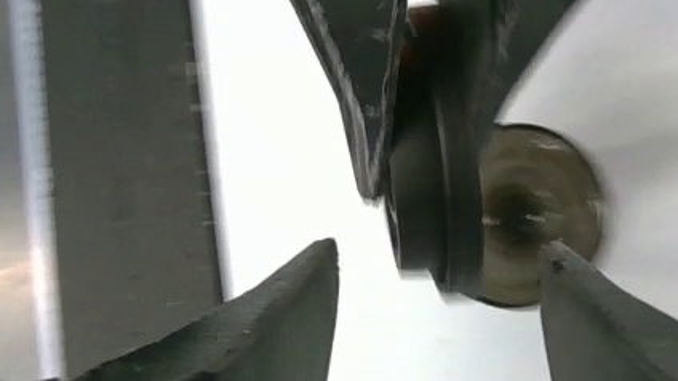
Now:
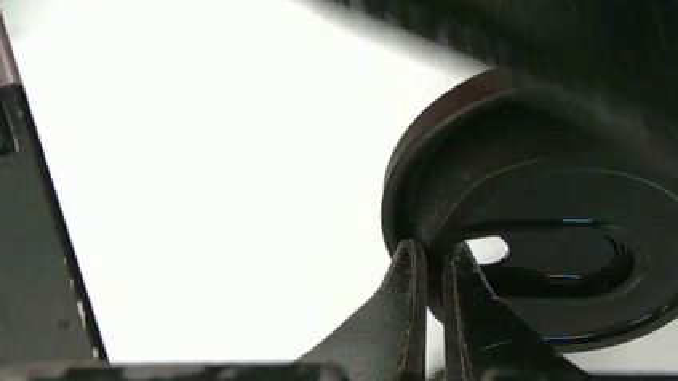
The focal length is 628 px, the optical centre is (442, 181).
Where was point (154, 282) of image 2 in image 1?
[264, 58]
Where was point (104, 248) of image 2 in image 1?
[228, 23]
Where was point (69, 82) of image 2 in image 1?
out of view
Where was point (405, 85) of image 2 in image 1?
out of view
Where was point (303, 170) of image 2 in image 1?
out of view
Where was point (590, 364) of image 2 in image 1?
[636, 203]
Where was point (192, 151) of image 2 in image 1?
out of view
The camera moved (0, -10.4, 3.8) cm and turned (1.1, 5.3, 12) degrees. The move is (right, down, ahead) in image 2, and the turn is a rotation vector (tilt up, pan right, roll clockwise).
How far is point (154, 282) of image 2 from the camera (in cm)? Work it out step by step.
Match in image 1: (264, 58)
Lens distortion: small
Without the rotation = (264, 58) rotated by (-1.1, -5.3, -12) degrees = (179, 114)
Shift in y = 114 - 282 = -168 px
Pixels from centre = 114 - 181 = -67 px
Depth = (focal length * move down - pixels from centre * move ahead) / shift = (628 * (-10.4) - (-67) * 3.8) / (-168) = (-6531.2 - (-254.6)) / (-168) = -6276.6 / (-168) = 37.4 cm
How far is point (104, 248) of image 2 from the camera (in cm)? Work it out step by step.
Match in image 1: (228, 23)
Lens distortion: small
Without the rotation = (228, 23) rotated by (-1.1, -5.3, -12) degrees = (134, 85)
Shift in y = 85 - 248 = -163 px
Pixels from centre = 85 - 181 = -96 px
Depth = (focal length * move down - pixels from centre * move ahead) / shift = (628 * (-10.4) - (-96) * 3.8) / (-163) = (-6531.2 - (-364.8)) / (-163) = -6166.4 / (-163) = 37.8 cm
